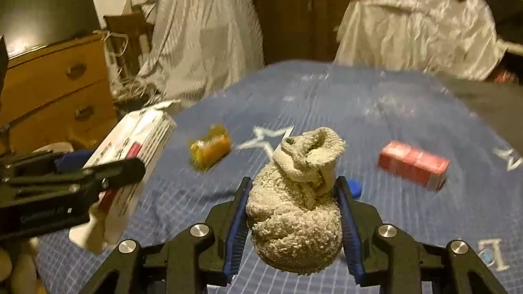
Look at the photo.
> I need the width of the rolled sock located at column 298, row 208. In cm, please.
Around 3.7 cm.
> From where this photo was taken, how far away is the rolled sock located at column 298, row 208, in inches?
Around 3.7 in.
